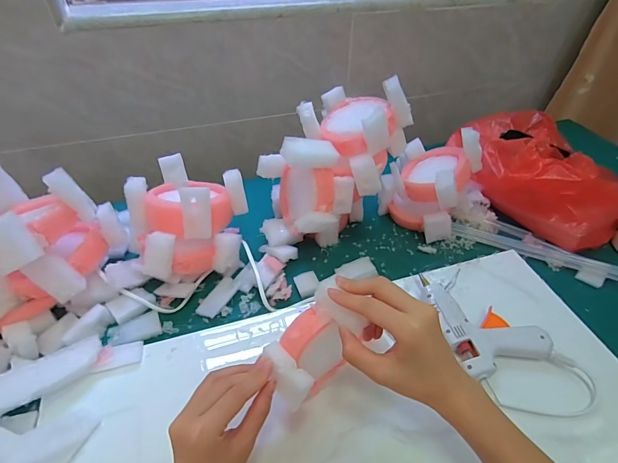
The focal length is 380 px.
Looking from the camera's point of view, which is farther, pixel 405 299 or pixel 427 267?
pixel 427 267

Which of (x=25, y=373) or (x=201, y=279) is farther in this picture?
(x=201, y=279)

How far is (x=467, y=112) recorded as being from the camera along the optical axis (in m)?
0.88

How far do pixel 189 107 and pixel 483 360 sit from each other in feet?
2.00

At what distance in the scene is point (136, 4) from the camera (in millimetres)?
582

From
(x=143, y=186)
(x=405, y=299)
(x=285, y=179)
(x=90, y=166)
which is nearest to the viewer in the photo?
(x=405, y=299)

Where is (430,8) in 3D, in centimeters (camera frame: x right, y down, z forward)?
(23.0, -42.1, 70.7)

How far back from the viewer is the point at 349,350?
0.942ft

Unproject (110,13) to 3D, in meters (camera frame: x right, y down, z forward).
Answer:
(-0.284, -0.313, 0.558)

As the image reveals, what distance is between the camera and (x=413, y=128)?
862 mm

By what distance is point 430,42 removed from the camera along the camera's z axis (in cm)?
74.9

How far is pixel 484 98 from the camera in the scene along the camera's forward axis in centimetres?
86.8

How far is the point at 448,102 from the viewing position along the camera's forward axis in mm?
854

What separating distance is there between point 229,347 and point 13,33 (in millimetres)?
529

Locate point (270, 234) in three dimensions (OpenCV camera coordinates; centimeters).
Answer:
(-5.2, 0.5, 51.7)

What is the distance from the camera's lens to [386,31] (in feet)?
2.29

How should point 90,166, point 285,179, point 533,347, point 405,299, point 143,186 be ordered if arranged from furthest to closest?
point 90,166, point 285,179, point 143,186, point 533,347, point 405,299

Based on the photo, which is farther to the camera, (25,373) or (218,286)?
(218,286)

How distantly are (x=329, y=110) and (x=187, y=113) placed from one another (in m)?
0.29

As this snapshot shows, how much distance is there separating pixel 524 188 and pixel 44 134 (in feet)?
2.45

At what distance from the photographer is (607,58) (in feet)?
2.70

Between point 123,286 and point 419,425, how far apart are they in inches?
14.47

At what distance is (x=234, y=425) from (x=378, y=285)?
0.524ft
